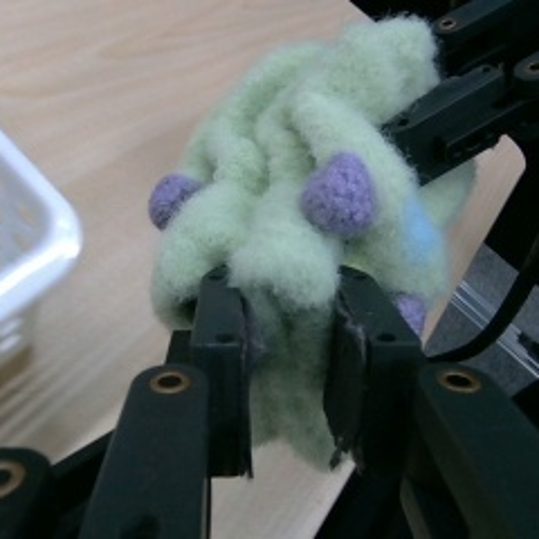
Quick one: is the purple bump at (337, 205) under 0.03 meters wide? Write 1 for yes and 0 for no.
1
